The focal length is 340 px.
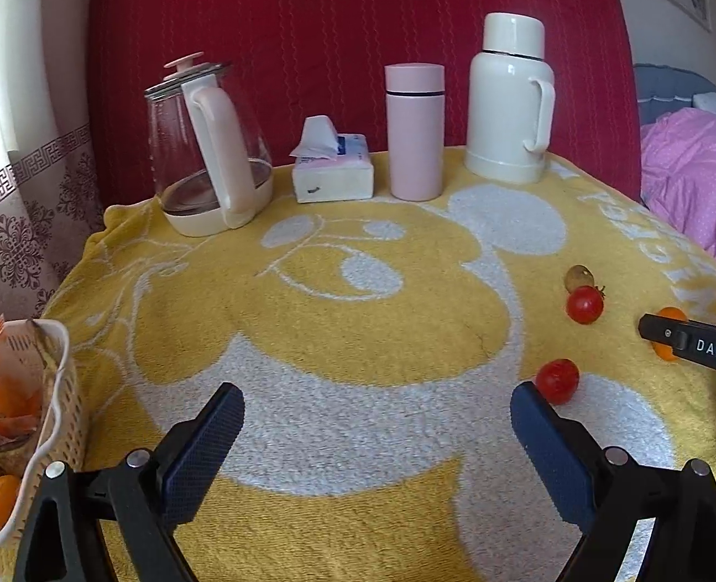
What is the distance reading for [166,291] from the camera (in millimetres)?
276

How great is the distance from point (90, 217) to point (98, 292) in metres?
0.542

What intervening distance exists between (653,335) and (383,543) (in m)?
0.224

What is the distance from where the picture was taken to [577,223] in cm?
32.8

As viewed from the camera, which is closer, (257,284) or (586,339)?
(586,339)

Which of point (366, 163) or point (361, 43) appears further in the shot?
point (361, 43)

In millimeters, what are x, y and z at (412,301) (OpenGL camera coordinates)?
(41, -8, -253)

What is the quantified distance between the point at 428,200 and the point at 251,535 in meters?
0.363

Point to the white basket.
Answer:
[61,422]

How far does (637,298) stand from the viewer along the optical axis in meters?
0.230

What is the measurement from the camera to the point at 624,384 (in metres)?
0.172

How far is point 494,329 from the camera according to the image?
0.224 m

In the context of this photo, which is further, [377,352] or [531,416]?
[377,352]

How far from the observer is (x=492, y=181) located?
0.417m

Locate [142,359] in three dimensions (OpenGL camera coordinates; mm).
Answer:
(-163, -51, -217)

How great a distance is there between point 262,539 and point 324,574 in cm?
3.5

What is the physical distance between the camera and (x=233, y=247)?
33.1 cm

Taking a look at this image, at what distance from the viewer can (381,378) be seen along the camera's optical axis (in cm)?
20.3
